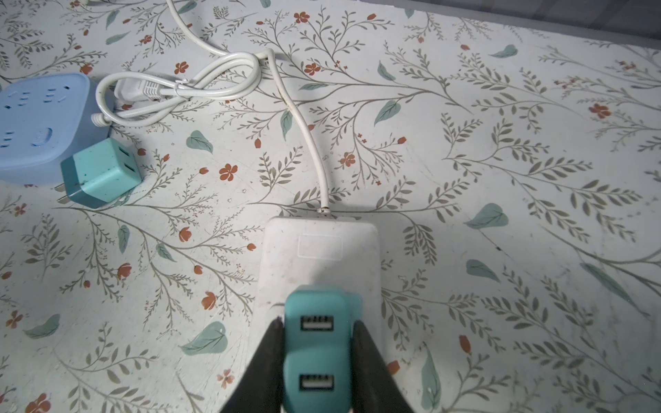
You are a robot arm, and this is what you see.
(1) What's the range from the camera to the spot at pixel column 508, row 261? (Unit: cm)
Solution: 16.7 cm
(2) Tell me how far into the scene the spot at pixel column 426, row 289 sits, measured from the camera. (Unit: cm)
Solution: 16.5 cm
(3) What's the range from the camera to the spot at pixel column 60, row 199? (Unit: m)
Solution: 0.211 m
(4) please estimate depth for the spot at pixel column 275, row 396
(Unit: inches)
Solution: 3.1 in
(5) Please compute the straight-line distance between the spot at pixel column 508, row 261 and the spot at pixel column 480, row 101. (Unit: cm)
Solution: 13.6 cm
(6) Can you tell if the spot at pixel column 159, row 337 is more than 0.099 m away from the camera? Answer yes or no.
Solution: yes
